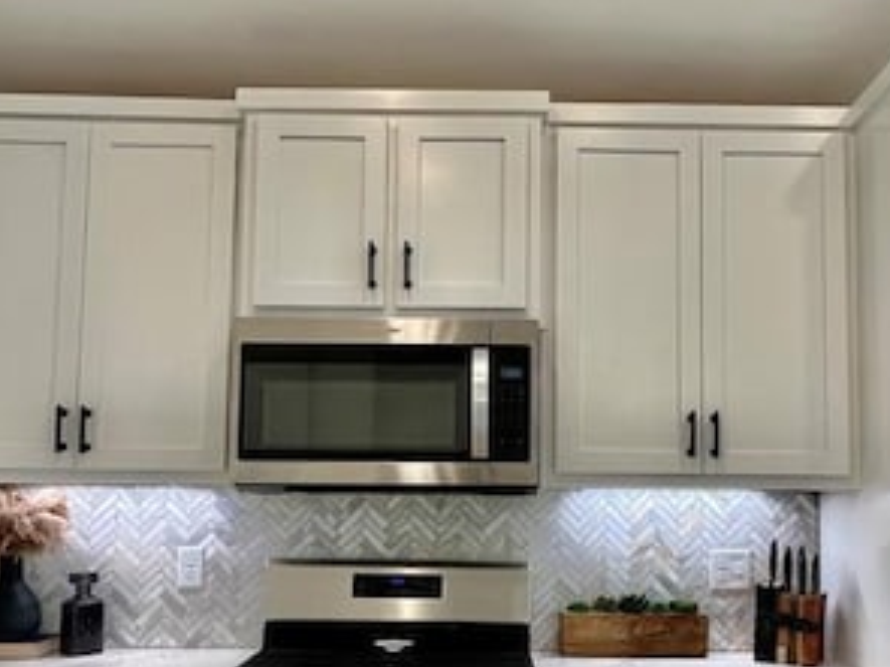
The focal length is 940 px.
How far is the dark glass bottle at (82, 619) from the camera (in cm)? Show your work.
Edges: (85, 570), (81, 656)
Physical span ≈ 23.6 cm
Apparent span = √((85 - 81)² + (656 - 570)²) = 86 px
Depth = focal length × physical span / apparent span = 940 × 23.6 / 86 = 258.0 cm
